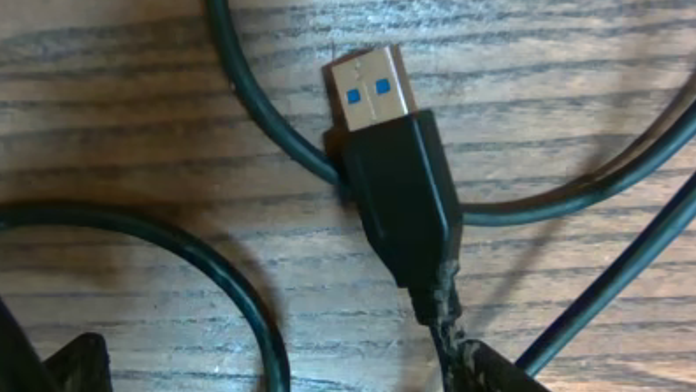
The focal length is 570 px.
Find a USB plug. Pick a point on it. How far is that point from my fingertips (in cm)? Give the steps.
Where the fingertips would meet: pixel (281, 367), depth ~ 9.5 cm
USB plug: pixel (396, 166), depth ~ 9.8 cm
Ahead = object depth - fingertip depth = 9.8 - 9.5 = 0.3 cm
Right of the fingertips ~ 2.0 cm
Down from the fingertips ~ -3.4 cm
Straight-line distance = sqrt(ahead**2 + right**2 + down**2) = sqrt(0.3**2 + 2.0**2 + (-3.4)**2) = 4.0 cm
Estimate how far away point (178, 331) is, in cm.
11.5
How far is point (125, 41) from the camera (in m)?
0.101
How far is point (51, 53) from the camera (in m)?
0.101
